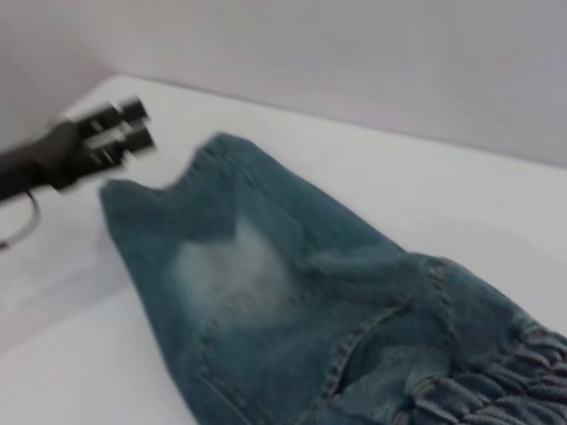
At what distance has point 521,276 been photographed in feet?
1.190

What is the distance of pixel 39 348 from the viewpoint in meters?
0.495

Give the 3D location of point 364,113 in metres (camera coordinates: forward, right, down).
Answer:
(0.520, 0.073, -0.097)

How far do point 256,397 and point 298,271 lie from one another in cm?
10.8

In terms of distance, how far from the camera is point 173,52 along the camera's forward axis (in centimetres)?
69.0

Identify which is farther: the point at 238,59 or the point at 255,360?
the point at 238,59

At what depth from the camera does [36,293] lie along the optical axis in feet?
1.819

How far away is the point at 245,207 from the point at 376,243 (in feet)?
0.489

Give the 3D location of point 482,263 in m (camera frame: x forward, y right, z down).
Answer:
(0.381, 0.136, 0.035)

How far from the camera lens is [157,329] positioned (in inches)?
17.72

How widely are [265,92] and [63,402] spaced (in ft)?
1.229

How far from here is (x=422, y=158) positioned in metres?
0.478

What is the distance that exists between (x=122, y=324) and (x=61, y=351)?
62mm

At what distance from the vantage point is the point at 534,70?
363 millimetres

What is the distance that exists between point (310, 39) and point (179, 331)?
0.922 ft

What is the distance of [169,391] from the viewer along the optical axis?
0.403 meters

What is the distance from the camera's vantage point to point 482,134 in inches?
17.26

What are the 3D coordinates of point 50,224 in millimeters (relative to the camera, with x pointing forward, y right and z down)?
(640, -282, 13)

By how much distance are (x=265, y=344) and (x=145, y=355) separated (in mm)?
106

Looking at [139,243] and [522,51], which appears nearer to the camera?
[522,51]

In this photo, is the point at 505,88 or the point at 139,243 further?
the point at 139,243
